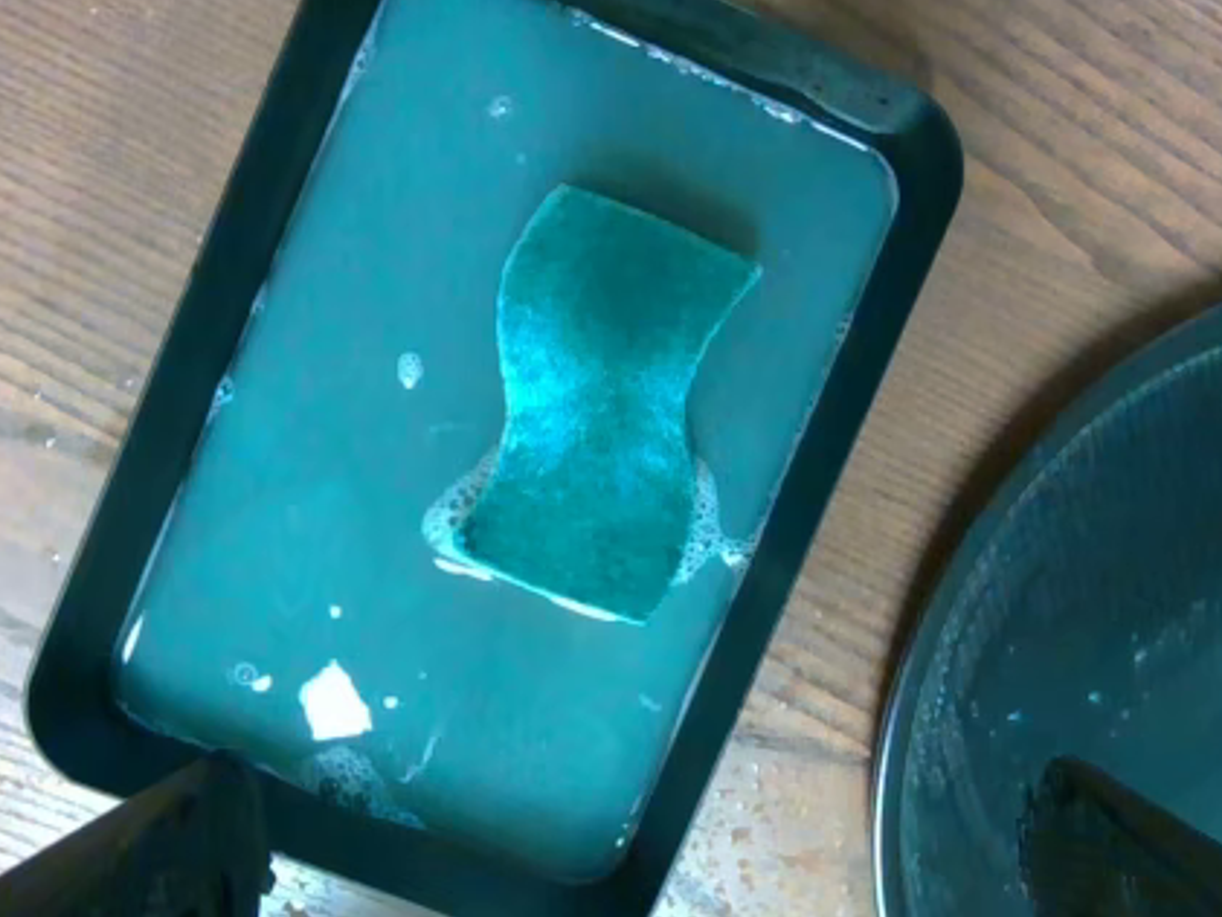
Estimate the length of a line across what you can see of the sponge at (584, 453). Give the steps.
Real size: about 11.4 cm
Opposite edges: (549, 595), (645, 212)
Apparent size = sqrt((645 - 549)^2 + (595 - 212)^2) = 395 px
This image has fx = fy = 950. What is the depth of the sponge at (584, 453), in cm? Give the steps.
Distance from the camera = focal length * real size / apparent size = 950 * 11.4 / 395 = 27.4 cm
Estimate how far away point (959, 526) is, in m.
0.317
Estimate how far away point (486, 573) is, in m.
0.298
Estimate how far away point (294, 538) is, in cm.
29.3
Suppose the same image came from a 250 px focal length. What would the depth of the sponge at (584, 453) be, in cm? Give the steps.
Distance from the camera = focal length * real size / apparent size = 250 * 11.4 / 395 = 7.2 cm
